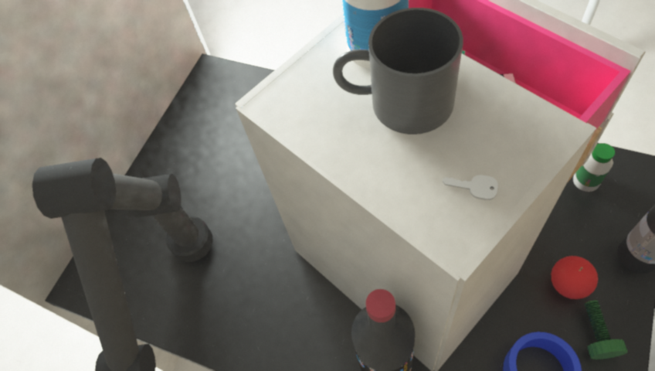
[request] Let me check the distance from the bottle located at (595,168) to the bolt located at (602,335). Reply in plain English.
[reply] The distance from the bottle located at (595,168) to the bolt located at (602,335) is 0.259 m.
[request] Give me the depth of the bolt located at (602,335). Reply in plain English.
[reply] The distance from the camera to the bolt located at (602,335) is 0.760 m.
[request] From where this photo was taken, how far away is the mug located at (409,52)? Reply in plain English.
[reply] The mug located at (409,52) lies at roughly 0.548 m from the camera.
